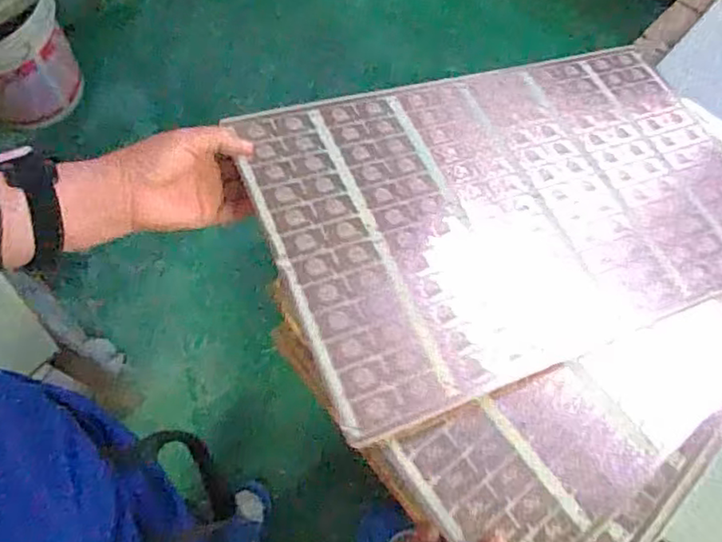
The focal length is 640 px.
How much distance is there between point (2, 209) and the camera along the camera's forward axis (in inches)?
17.73

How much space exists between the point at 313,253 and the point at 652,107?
45.4cm

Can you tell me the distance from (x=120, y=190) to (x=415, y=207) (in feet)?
0.816

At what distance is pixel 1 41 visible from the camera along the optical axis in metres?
1.384

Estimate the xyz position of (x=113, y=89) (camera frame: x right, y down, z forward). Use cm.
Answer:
(-70.3, -52.1, 176.9)

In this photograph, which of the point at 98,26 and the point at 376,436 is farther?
the point at 98,26

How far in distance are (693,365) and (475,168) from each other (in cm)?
26.4

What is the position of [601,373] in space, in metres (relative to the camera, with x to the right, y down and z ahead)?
(0.205, 0.085, 0.556)

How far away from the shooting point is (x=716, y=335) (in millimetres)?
606

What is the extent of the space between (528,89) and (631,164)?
0.133m

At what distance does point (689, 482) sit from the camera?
59.2 centimetres

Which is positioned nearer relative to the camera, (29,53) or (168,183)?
(168,183)

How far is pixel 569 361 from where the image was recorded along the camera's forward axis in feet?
1.819

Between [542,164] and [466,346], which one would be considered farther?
[542,164]

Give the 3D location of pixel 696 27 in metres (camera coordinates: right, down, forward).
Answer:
(0.438, -0.319, 0.811)

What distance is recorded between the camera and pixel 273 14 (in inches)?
74.91

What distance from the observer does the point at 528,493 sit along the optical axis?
1.686 feet

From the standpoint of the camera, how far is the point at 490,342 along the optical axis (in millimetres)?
531

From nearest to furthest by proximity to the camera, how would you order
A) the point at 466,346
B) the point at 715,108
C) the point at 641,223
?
the point at 466,346 → the point at 641,223 → the point at 715,108

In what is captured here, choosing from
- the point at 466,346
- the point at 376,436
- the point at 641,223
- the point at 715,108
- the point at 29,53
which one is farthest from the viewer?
the point at 29,53

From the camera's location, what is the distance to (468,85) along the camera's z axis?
66.3 centimetres

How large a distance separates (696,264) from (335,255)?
35.7cm

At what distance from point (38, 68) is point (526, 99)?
1.251m
